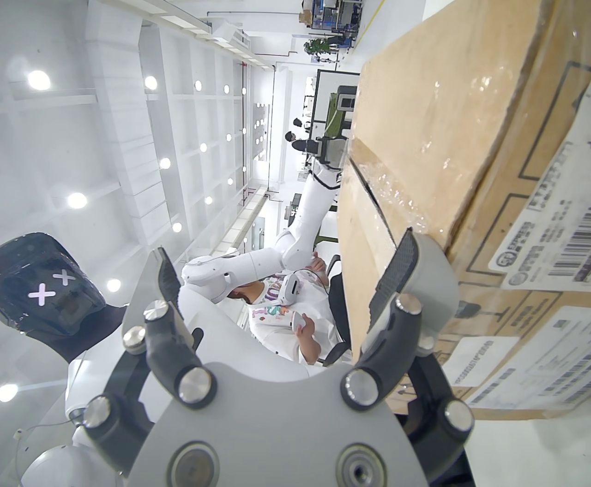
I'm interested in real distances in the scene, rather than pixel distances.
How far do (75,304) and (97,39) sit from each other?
4584 mm

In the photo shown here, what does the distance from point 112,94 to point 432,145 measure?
4.756 m

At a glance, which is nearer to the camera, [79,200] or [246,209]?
[79,200]

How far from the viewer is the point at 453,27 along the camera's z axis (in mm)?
76

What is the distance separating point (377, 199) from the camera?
0.545ft

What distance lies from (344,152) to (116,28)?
493.7cm

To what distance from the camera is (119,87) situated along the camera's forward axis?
336.2 centimetres

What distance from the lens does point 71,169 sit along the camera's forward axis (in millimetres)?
3059

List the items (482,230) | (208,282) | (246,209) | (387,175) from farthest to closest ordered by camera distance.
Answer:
(246,209) > (208,282) > (387,175) > (482,230)

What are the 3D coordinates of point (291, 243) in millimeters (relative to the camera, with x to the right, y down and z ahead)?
(12, 27, 651)

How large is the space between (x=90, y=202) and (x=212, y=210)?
294.6cm

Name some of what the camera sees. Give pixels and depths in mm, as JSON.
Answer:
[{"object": "box", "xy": [438, 138], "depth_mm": 87}, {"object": "tape", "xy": [392, 193], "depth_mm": 136}]

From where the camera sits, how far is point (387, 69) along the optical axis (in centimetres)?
16.4

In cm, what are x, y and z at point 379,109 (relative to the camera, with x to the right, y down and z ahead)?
(8.0, -10.6, 18.2)

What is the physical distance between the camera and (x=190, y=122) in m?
4.949

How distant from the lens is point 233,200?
6.752 meters

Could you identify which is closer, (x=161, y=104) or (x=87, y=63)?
(x=87, y=63)

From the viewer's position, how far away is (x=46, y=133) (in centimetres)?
271.3
